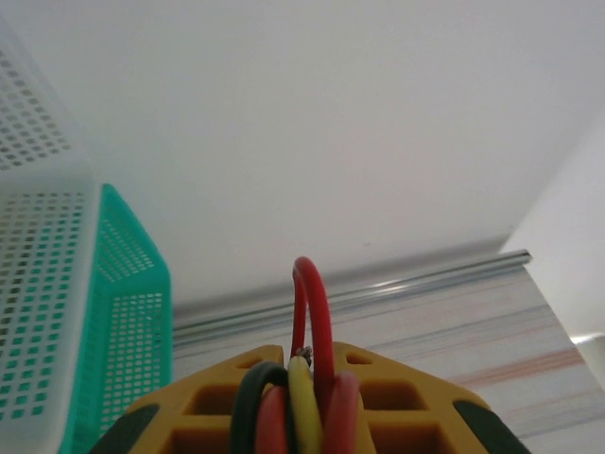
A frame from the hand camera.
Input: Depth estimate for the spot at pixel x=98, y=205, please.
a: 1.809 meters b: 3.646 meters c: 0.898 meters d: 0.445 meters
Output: d
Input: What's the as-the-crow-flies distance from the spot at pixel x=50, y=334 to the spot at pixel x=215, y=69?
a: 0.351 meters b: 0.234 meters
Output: a
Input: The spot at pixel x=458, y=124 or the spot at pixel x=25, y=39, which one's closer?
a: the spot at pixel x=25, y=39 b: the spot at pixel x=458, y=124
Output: a
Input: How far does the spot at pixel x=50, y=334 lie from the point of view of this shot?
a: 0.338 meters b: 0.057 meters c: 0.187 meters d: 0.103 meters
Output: a
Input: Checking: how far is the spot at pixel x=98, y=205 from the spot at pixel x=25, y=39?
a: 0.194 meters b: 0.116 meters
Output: a
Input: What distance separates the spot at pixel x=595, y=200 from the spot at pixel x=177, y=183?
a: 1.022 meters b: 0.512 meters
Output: a
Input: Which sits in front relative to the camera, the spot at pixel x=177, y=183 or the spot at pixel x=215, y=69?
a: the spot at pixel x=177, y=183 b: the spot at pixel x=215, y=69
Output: b
